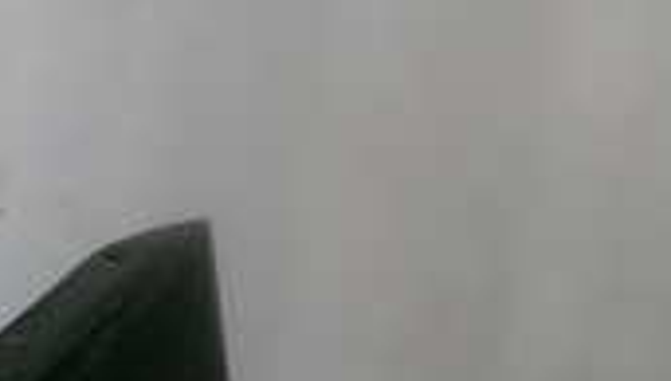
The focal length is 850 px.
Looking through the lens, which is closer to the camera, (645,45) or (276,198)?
(645,45)

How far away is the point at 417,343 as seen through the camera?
263 millimetres

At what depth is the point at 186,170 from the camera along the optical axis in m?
0.267

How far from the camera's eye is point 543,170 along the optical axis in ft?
0.816

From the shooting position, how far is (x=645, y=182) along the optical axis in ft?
0.801

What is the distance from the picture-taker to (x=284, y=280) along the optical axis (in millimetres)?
267

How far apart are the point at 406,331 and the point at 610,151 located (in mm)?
83

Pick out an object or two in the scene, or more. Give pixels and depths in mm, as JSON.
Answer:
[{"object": "sheet", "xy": [437, 131], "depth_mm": 253}]

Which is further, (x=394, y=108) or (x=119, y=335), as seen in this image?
(x=394, y=108)

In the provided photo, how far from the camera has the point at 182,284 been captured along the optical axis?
91 mm

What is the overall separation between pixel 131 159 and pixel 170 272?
187 millimetres

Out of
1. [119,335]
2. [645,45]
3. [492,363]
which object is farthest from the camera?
[492,363]

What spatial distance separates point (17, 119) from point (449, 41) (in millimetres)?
131

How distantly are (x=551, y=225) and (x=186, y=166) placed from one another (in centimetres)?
11.1

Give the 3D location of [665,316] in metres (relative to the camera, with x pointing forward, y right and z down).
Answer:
(0.249, 0.101, 0.039)

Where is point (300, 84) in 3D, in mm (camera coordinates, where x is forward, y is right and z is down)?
(258, -9, -31)

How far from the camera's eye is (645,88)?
0.240 meters

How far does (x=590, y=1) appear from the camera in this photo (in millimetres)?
240
